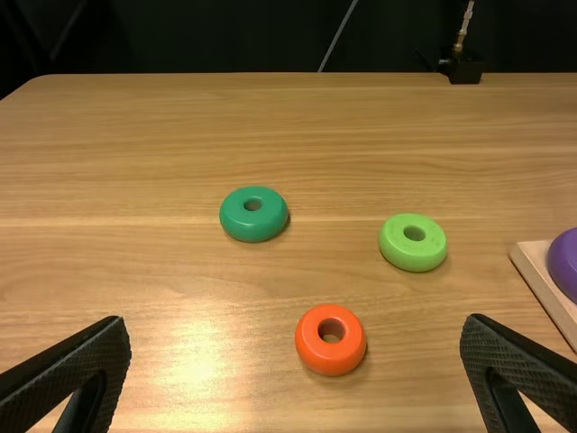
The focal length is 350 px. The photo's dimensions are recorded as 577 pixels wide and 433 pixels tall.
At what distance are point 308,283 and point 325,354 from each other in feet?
0.222

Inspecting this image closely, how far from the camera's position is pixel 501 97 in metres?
0.509

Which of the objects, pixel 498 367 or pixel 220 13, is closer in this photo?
pixel 498 367

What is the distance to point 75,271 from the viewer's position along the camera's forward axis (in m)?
0.269

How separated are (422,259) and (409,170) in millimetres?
140

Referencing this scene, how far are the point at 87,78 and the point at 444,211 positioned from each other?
56.5 cm

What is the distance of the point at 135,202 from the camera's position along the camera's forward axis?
330mm

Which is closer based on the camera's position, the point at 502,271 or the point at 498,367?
the point at 498,367

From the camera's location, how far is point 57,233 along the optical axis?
0.300 meters

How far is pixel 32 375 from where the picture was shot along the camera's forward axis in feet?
0.203

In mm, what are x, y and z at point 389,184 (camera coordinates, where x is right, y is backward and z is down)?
(97, -352, -30)

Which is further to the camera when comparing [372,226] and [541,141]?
[541,141]

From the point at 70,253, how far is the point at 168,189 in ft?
0.331

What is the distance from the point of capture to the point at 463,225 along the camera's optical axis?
0.309 metres

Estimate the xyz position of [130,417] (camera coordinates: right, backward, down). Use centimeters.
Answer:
(-8.9, -19.3, 11.2)

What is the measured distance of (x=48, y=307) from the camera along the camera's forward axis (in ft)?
0.806

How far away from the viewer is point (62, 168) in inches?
14.62

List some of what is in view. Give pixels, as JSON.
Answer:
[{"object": "orange ring", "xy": [332, 339]}]
